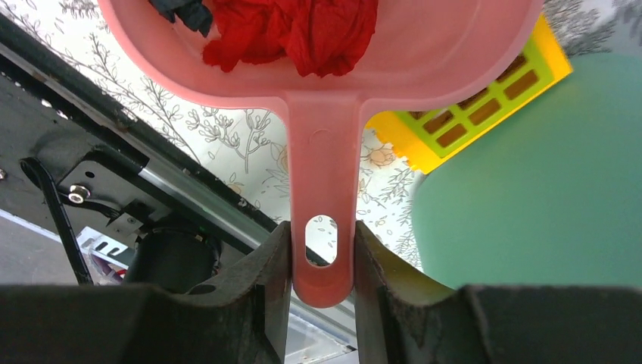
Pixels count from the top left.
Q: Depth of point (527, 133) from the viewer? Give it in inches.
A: ~7.2 inches
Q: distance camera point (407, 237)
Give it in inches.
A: ~12.3 inches
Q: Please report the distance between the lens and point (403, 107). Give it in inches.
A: ~4.2 inches
